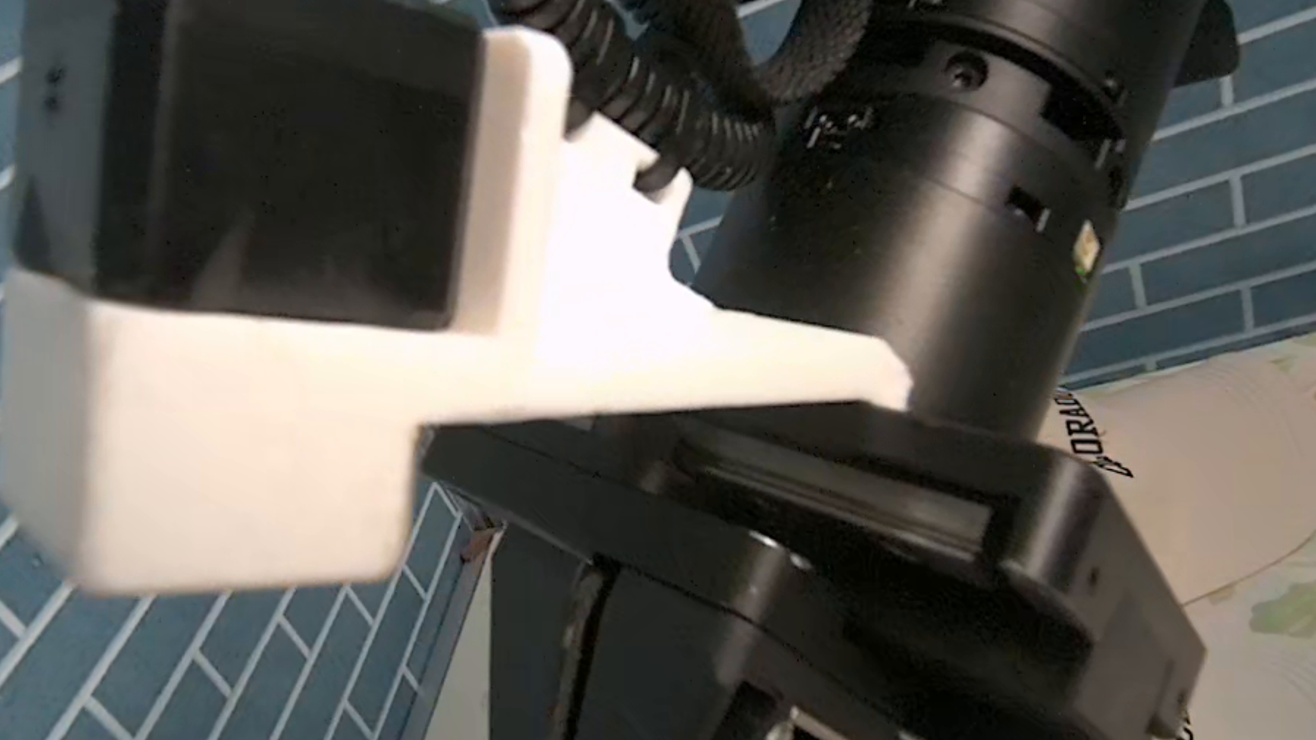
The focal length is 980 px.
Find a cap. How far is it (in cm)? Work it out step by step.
Pixel: (1215, 456)
Endpoints: (1139, 380), (1289, 553)
Size in pixels = √((1289 - 1139)² + (553 - 380)²) = 229 px
Physical size ≈ 13.7 cm
Distance from the camera = focal length · physical size / size in pixels = 980 · 13.7 / 229 = 58.6 cm
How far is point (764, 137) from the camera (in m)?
0.131
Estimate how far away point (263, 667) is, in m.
0.623
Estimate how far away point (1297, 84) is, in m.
0.598
